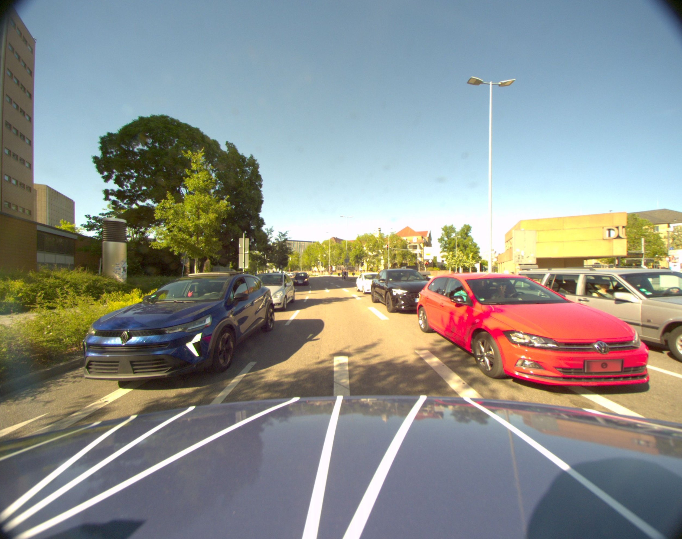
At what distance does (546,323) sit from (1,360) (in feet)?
24.6

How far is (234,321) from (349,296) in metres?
12.3

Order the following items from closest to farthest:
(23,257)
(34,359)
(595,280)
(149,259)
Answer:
(34,359) → (595,280) → (23,257) → (149,259)

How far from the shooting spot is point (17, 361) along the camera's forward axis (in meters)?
3.75

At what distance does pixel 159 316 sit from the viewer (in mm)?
3758

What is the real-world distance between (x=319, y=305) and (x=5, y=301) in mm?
11367

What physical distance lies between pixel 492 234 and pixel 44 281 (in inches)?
833

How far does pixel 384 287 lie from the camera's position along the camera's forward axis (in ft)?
31.8

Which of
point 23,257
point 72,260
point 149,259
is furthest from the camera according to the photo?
point 149,259

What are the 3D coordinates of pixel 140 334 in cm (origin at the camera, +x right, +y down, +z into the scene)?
(-257, 84, 313)

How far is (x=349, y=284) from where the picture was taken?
3035cm

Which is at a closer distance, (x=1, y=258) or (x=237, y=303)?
(x=237, y=303)

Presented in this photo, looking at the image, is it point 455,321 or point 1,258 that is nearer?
point 455,321

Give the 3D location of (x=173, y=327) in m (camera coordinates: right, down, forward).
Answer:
(-2.31, 0.81, 3.37)

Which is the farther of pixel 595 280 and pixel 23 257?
pixel 23 257

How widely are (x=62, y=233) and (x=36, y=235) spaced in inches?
138

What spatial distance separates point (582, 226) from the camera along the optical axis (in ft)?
91.6

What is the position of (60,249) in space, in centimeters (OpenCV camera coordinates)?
(-2353, -162, 2059)

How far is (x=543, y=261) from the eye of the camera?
32.2 meters

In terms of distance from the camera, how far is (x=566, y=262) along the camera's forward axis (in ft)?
104

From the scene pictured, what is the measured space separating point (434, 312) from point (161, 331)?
15.3 ft

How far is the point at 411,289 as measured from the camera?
853cm

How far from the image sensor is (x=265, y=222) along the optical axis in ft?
108
